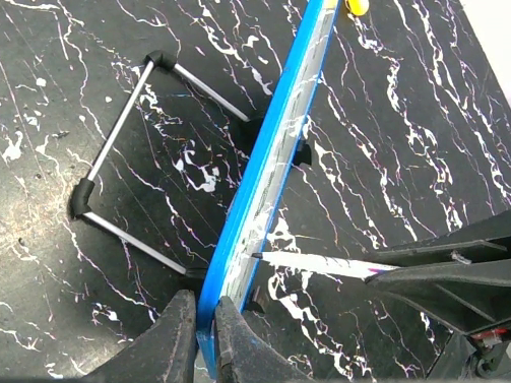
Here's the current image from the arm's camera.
> Does reaching the marker near (x=315, y=266) mean moving the hand left or right? Tell me briefly.
With the gripper as reference, the marker near (x=315, y=266) sits to the right.
> How much more forward travel do the fingers need to be level with the marker near (x=315, y=266)? Tell me briefly.
Looking down the gripper's axis, the fingertips are behind the marker near (x=315, y=266) by 78 millimetres.
